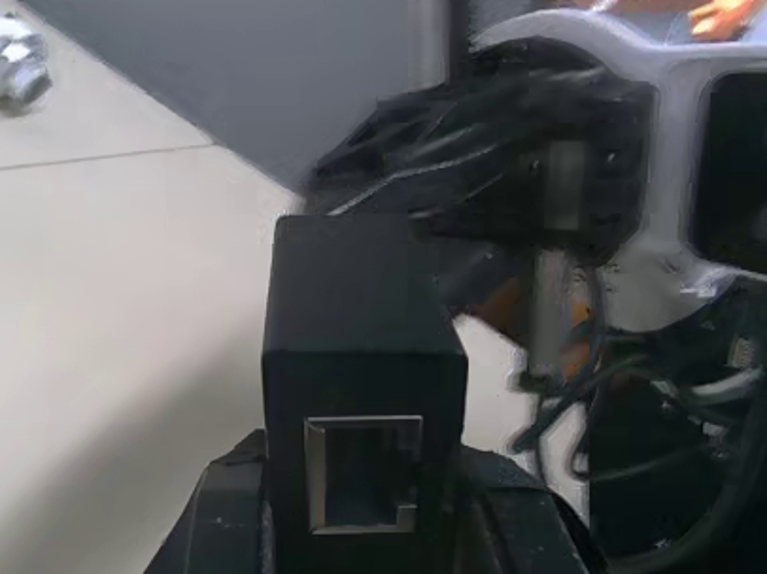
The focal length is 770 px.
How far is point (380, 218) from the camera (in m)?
0.108
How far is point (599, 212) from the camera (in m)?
0.157
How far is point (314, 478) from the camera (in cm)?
8.0
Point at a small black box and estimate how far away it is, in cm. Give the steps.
Position in the image: (365, 365)
Edge pixels: (271, 482), (450, 482)
Size in pixels = 450 − 271 = 179 px
Real size ≈ 1.8 cm
Depth = focal length × real size ÷ size in pixels = 770 × 1.8 ÷ 179 = 7.7 cm
